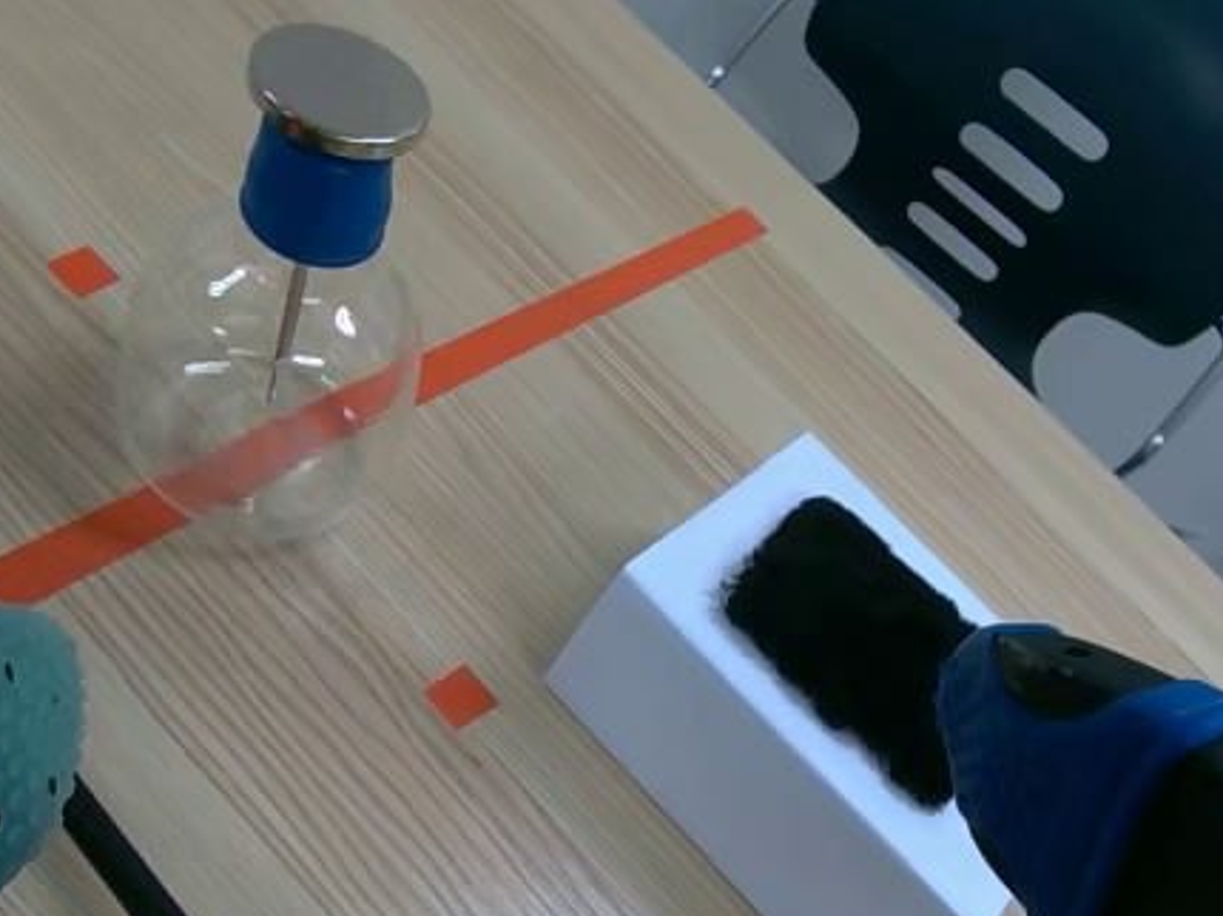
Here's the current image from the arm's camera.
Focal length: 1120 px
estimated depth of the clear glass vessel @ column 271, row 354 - 32.2 cm
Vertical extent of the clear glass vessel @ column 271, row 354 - 15.6 cm
